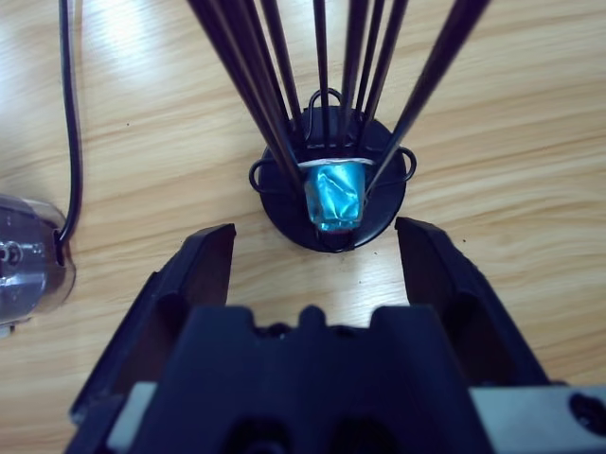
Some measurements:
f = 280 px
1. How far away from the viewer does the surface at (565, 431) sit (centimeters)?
4.4 cm.
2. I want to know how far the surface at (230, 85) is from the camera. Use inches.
9.0 in.
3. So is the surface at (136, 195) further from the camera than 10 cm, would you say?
Yes.
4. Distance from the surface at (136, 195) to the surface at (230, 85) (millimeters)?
117 mm.
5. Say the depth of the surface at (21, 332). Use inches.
8.9 in.
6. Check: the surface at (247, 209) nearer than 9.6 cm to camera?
No.
